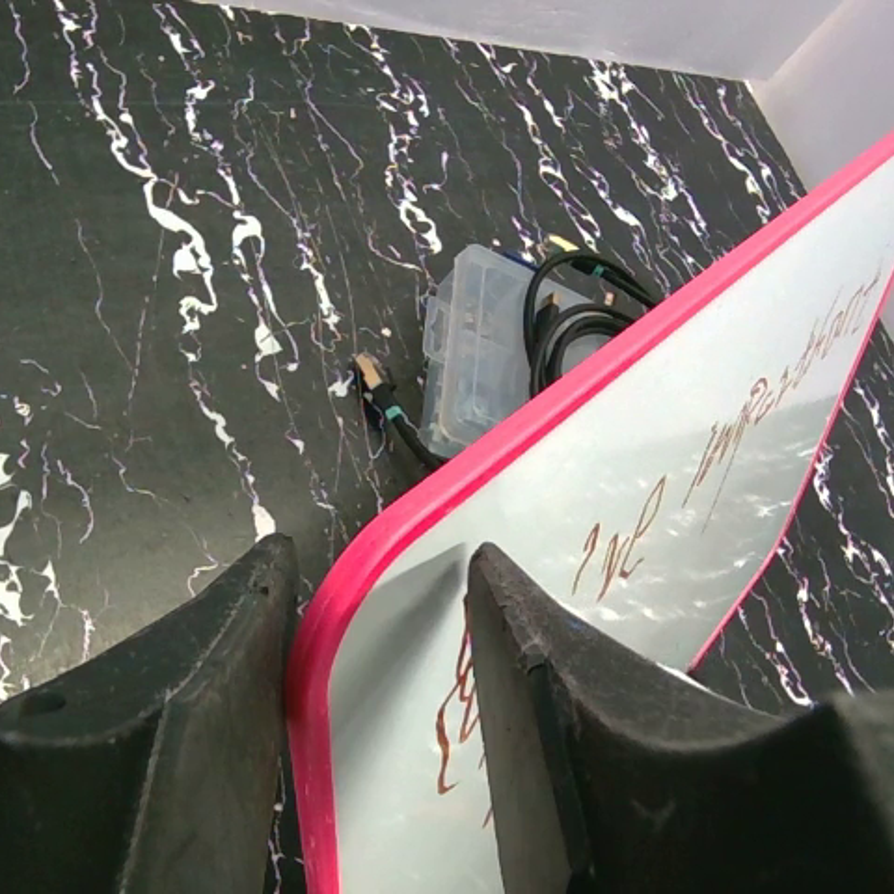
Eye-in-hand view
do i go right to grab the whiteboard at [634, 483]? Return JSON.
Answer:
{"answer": true}
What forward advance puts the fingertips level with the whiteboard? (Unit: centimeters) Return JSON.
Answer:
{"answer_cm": 5}
